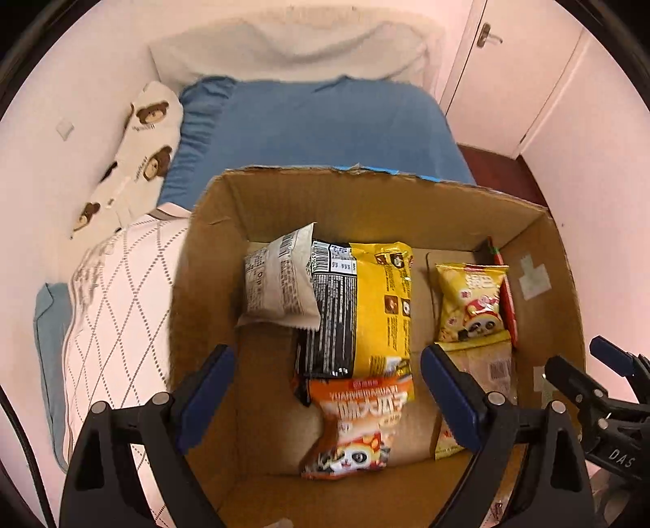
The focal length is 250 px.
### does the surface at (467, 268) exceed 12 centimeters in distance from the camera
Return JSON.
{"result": true}

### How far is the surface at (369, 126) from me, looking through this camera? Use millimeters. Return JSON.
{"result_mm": 876}

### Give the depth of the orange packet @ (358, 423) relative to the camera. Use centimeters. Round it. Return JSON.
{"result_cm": 16}

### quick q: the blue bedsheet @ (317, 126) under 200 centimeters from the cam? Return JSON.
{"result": true}

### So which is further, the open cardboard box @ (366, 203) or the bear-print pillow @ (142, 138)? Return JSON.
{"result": "bear-print pillow"}

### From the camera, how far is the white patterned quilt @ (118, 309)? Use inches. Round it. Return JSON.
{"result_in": 9}

